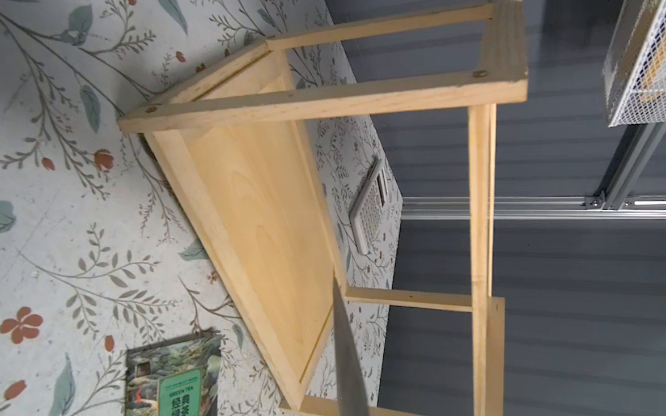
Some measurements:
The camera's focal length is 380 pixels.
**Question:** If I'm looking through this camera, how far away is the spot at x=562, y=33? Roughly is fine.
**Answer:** 20 in

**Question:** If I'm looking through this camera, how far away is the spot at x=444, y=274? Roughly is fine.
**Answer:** 34 in

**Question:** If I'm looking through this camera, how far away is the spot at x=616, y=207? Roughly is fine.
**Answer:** 29 in

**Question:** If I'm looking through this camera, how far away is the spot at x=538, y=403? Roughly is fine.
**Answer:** 26 in

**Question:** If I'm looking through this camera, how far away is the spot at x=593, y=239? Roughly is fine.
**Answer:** 30 in

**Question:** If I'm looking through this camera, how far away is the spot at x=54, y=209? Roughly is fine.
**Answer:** 9 in

